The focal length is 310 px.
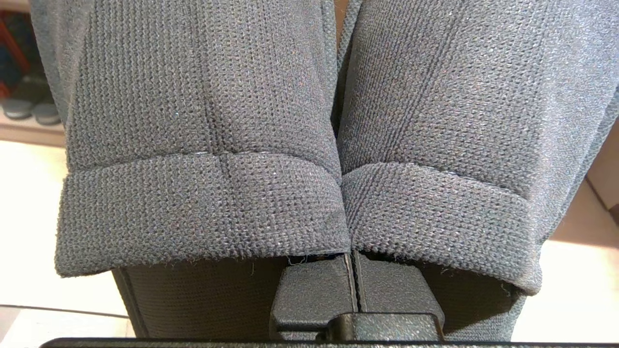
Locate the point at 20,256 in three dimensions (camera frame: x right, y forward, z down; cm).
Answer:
(-67.7, 71.7, 19.5)

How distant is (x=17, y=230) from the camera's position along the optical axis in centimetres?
75.6

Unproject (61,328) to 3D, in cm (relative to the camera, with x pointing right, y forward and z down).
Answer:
(-33.9, 41.7, 21.2)

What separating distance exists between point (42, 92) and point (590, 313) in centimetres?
159.1

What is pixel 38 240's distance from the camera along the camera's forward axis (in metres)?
0.744

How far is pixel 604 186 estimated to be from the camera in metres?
0.951

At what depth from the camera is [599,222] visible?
35.59 inches

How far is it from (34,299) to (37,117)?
516mm

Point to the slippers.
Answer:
[300, 130]

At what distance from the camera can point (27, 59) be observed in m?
0.978

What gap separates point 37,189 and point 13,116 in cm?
23.2

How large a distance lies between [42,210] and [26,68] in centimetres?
50.6

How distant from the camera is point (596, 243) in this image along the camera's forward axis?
0.859 metres

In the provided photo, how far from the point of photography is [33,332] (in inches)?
16.15

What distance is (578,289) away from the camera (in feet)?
2.530
